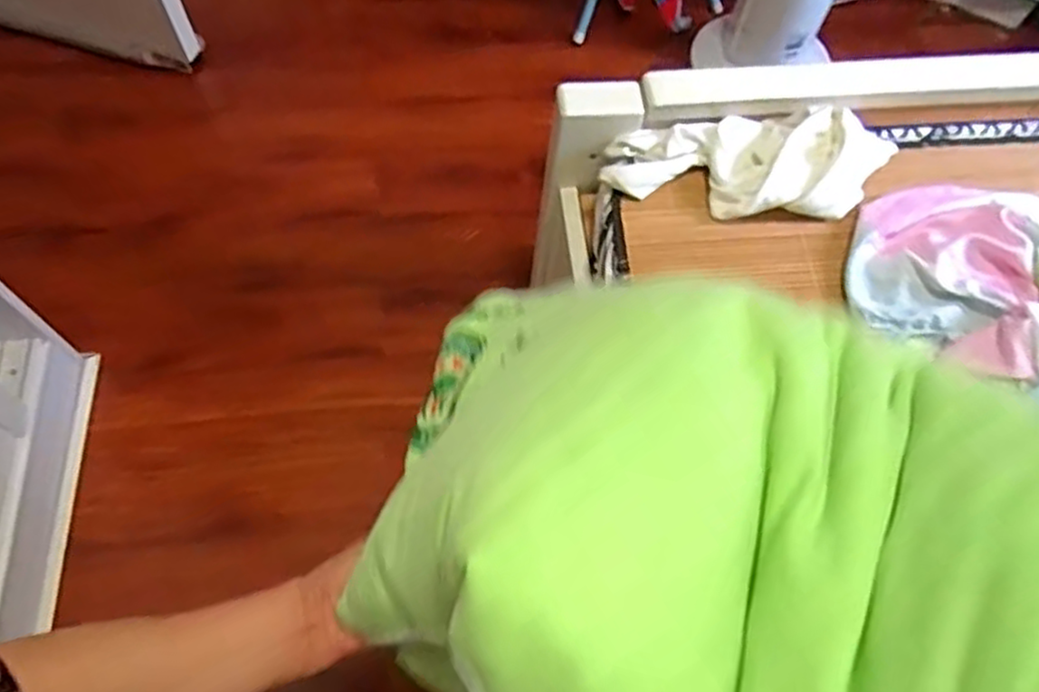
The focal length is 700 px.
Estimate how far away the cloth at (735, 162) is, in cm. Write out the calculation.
Opposite edges: (601, 164), (887, 162)
Physical size ≈ 32.4 cm
Size in pixels = √((887 - 601)² + (164 - 162)²) = 286 px
Distance = focal length · physical size / size in pixels = 700 · 32.4 / 286 = 79.3 cm
